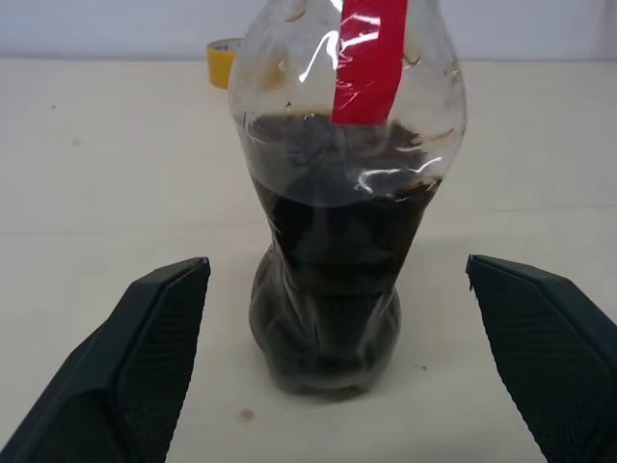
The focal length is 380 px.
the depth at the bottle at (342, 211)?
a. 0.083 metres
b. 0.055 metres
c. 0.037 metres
a
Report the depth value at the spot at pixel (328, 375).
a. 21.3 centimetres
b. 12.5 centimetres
b
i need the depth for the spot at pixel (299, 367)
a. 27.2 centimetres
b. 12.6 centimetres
b
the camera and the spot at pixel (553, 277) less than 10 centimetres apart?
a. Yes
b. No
a
